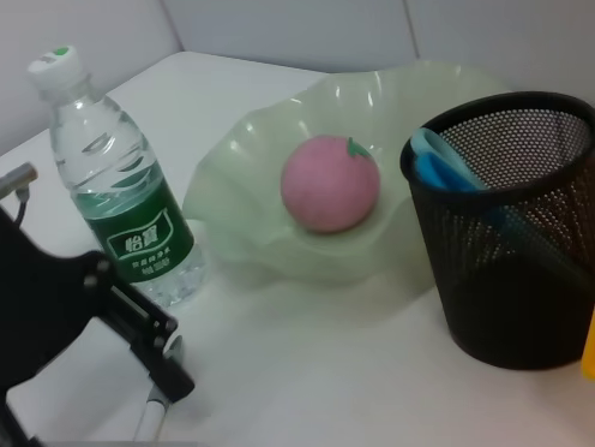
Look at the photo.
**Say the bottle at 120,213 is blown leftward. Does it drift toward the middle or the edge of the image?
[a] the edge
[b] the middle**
a

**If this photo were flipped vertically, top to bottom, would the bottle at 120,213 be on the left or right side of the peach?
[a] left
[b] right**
a

